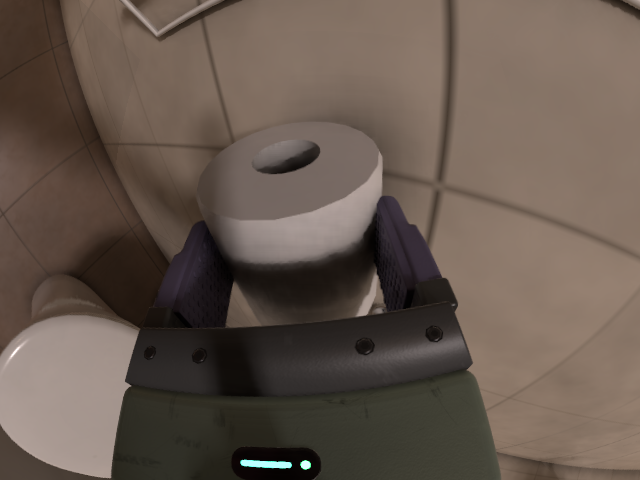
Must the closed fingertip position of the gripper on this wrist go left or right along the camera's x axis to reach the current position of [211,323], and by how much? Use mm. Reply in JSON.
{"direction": "left", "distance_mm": 35}

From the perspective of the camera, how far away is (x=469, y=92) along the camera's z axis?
11.6 cm

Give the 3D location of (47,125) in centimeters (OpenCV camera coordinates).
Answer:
(-67.7, -28.4, 36.4)

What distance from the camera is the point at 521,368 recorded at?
0.748 feet

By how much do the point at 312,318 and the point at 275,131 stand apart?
0.112 m

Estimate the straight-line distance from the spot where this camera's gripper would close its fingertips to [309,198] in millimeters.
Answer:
40

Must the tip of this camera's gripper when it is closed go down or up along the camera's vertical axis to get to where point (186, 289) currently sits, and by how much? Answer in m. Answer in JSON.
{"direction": "down", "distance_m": 0.019}

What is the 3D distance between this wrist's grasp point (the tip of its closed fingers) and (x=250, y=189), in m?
0.037

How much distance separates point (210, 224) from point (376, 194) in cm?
7.0

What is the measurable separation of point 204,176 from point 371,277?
4.00 inches

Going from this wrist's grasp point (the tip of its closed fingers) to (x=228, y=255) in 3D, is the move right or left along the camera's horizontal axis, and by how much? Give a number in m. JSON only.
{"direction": "left", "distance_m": 0.028}

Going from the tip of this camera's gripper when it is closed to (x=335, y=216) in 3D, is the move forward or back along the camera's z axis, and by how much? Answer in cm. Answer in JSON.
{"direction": "back", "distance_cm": 3.9}

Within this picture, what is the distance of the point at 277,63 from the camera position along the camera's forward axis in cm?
16.6

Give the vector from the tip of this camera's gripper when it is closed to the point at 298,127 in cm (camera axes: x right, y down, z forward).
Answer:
(-0.2, -6.9, 2.4)

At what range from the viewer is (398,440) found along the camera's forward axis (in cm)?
4.2

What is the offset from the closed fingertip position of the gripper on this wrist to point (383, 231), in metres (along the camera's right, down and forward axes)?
(0.037, -0.002, -0.027)

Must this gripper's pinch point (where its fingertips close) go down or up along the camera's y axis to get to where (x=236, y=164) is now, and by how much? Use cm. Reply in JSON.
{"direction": "up", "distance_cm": 3.7}

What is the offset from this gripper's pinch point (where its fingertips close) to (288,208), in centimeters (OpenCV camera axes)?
(0.1, -1.0, -4.0)

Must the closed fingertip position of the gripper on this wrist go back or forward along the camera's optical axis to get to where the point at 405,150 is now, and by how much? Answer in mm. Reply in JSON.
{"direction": "forward", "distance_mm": 33}

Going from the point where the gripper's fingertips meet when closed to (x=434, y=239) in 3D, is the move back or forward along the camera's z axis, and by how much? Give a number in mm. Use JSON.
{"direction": "forward", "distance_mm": 67}
